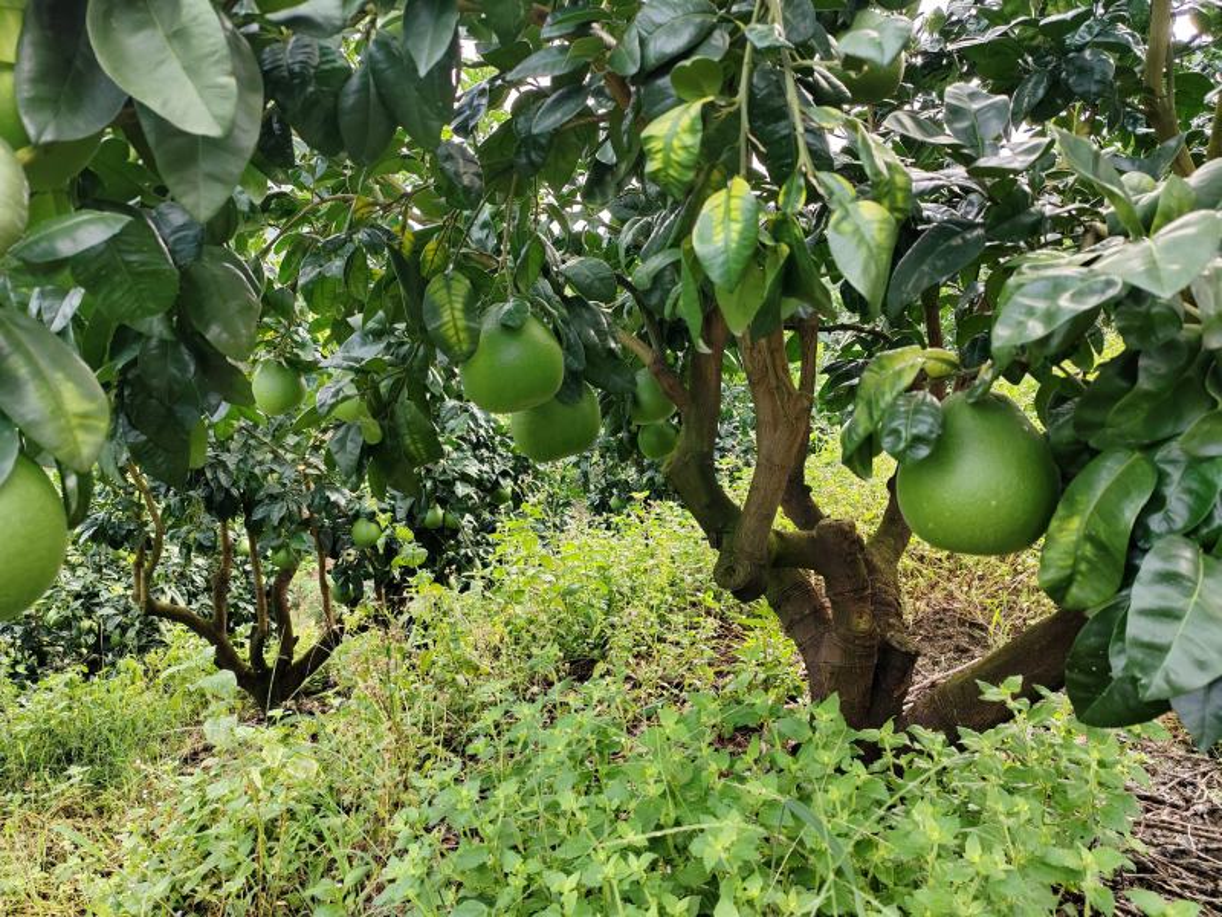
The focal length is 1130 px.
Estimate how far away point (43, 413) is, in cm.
72.3
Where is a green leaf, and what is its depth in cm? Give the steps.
Location: (210, 155)
Edges: (179, 202), (254, 54)
Apparent span = √((254 - 179)² + (202 - 54)²) = 166 px
True span ≈ 11.2 cm
Depth = focal length · true span / apparent span = 1130 · 11.2 / 166 = 76.2 cm
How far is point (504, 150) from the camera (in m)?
1.273
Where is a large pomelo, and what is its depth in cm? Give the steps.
Location: (981, 480)
Edges: (934, 546), (1025, 414)
Apparent span = √((1025 - 934)² + (546 - 414)²) = 160 px
True span ≈ 13.4 cm
Depth = focal length · true span / apparent span = 1130 · 13.4 / 160 = 94.6 cm
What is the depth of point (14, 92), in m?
0.738
